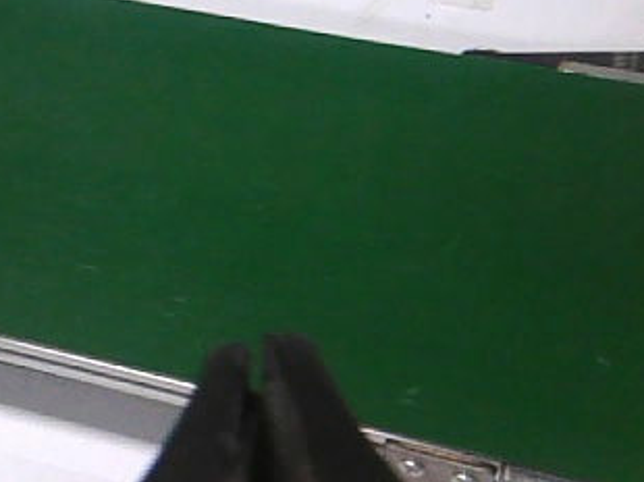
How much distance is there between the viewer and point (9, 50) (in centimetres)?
38.5

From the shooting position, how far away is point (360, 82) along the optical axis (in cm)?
37.4

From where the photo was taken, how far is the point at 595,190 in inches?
13.78

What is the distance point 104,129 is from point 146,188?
0.101 feet

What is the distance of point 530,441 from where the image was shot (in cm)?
31.0

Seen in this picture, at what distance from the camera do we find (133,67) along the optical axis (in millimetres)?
379

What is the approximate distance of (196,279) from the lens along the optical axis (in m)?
0.34

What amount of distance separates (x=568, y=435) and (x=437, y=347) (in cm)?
4.4

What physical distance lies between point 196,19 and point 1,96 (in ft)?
0.26

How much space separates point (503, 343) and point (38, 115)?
0.603ft

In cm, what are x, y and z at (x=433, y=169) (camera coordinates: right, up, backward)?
(3.8, 2.5, -35.6)

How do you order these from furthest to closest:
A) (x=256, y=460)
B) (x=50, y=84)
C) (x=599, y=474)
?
1. (x=50, y=84)
2. (x=599, y=474)
3. (x=256, y=460)

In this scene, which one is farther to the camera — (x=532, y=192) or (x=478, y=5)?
(x=478, y=5)

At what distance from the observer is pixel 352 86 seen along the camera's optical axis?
0.37 m

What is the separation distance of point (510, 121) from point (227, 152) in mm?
100

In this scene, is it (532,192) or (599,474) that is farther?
(532,192)

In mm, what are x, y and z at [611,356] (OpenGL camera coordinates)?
(87, -34, -322)

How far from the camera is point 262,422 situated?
9.6cm

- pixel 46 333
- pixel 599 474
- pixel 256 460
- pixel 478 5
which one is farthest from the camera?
pixel 478 5

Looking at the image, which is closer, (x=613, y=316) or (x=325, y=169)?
(x=613, y=316)

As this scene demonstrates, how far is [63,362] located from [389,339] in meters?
0.10

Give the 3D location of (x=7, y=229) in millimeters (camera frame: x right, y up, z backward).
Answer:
(-108, 4, -347)

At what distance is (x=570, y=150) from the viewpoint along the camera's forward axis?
1.174 feet
